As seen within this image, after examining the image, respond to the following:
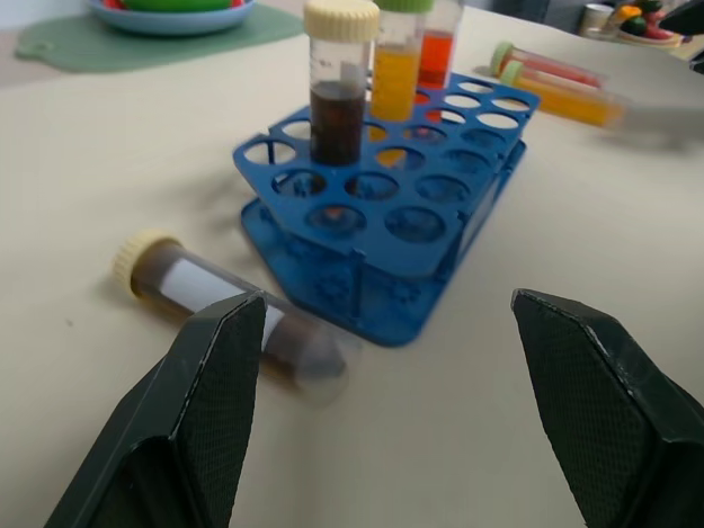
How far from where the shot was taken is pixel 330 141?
221mm

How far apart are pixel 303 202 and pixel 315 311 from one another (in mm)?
51

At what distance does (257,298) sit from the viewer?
0.097 metres

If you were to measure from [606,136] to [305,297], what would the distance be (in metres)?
0.335

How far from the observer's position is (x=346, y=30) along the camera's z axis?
0.609ft

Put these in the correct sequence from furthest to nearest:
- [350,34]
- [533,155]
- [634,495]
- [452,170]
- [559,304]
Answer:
[533,155] > [452,170] > [350,34] > [559,304] > [634,495]

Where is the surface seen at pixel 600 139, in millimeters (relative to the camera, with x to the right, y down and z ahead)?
(220, -111, 387)

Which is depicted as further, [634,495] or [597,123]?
[597,123]

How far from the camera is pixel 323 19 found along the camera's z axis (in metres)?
0.185

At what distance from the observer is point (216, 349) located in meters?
0.072

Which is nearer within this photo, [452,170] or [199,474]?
[199,474]

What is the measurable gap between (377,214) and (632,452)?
0.149 metres

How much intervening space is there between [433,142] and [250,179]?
0.115 m

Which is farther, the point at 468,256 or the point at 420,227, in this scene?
the point at 468,256

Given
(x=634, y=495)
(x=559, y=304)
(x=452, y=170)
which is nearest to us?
(x=634, y=495)

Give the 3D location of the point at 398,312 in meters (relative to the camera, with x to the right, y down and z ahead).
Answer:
(0.022, 0.023, 0.210)

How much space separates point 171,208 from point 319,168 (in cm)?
10.1

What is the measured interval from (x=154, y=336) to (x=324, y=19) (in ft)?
0.510

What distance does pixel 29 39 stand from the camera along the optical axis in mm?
486

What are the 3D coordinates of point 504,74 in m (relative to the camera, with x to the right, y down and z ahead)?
(0.152, -0.189, 0.438)

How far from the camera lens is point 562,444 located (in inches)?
3.24

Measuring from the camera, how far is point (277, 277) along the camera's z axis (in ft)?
0.726

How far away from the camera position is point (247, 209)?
26.1 centimetres
